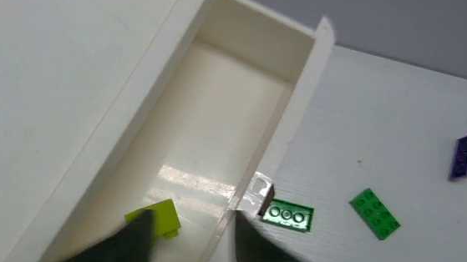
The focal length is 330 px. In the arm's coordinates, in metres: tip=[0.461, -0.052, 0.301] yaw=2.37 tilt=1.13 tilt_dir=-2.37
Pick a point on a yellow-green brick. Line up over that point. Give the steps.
Yellow-green brick: at (165, 218)
Going straight down, the gripper lands at: (188, 236)
Gap right in the image: about -0.018 m
Gap up in the image: about 0.011 m
Image right, in the arm's axes = (cos(yaw), sin(yaw)) = (cos(2.37), sin(2.37)) = (-0.717, 0.697)
Image up, in the arm's axes = (-sin(yaw), cos(yaw)) = (-0.697, -0.717)
Move = gap right * image right + gap up * image up = -0.018 * (-0.717, 0.697) + 0.011 * (-0.697, -0.717) = (0.005, -0.020) m
New position = tip + move = (0.461, -0.052) + (0.005, -0.020) = (0.466, -0.072) m
Distance to move = sqrt(0.005^2 + (-0.020)^2) = 0.021 m
Lined up before moving (within 0.02 m)? 0.021 >= 0.02, so no
